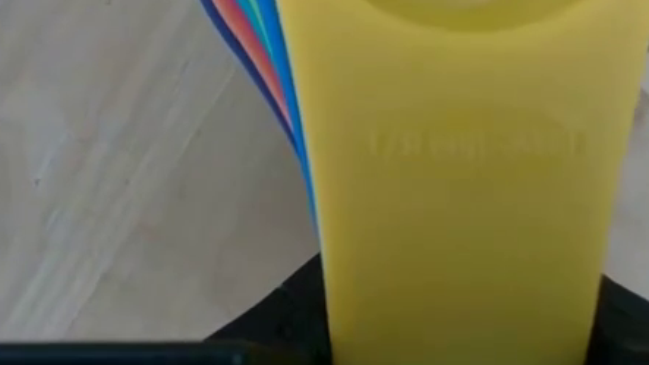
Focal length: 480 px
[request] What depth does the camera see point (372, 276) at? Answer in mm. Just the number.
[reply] 63
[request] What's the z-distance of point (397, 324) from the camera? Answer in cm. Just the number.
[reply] 6.6
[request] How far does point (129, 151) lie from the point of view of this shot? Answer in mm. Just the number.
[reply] 133
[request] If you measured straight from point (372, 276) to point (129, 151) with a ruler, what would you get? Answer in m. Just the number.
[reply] 0.093
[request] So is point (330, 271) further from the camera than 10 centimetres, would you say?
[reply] no
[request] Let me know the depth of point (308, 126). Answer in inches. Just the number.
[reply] 2.3
